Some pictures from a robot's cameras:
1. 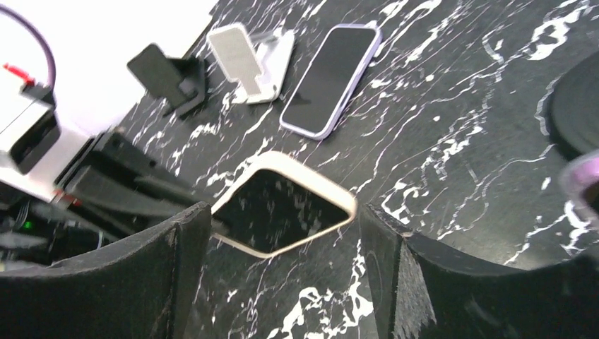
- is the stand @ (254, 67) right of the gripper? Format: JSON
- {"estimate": false}
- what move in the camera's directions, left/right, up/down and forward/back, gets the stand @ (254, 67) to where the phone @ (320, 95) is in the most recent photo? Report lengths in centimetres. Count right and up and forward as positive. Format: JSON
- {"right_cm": 8.3, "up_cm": -4.3, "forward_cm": -2.7}
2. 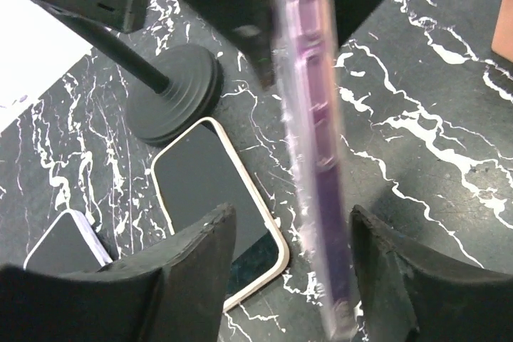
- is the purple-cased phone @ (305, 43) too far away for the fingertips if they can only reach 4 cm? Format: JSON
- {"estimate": true}
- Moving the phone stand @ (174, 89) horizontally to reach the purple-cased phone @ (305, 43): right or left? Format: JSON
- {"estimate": "right"}
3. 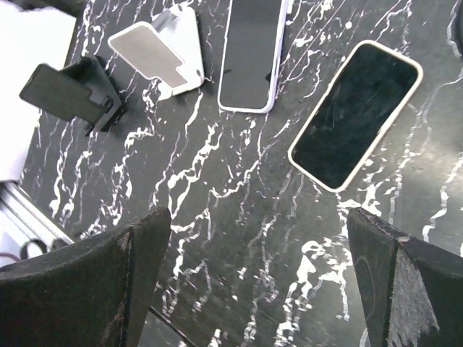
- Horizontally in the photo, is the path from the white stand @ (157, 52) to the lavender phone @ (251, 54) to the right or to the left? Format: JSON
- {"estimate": "right"}
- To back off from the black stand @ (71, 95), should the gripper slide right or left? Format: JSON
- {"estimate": "right"}
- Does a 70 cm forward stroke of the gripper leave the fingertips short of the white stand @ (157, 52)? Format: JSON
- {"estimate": false}
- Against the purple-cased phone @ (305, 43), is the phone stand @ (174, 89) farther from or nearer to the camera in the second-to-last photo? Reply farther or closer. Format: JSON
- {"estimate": "farther"}
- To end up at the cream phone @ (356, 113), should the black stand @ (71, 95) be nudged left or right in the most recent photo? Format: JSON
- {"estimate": "right"}
